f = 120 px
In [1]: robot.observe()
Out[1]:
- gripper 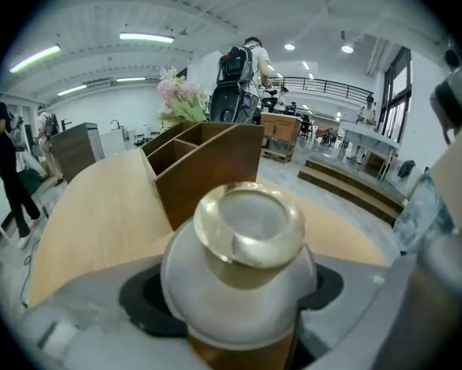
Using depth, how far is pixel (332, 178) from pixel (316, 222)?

161.1 centimeters

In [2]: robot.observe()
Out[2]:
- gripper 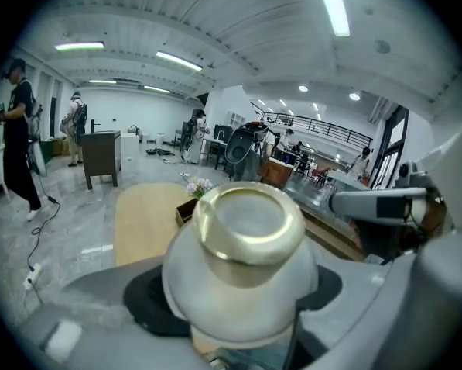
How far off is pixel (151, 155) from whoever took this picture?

302.4 centimeters

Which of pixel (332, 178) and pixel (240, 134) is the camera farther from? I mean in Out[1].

pixel (332, 178)

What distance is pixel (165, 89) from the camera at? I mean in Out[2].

361.1 centimeters

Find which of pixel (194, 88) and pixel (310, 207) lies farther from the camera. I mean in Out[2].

pixel (194, 88)

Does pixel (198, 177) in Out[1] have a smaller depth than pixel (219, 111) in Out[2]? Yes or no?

yes

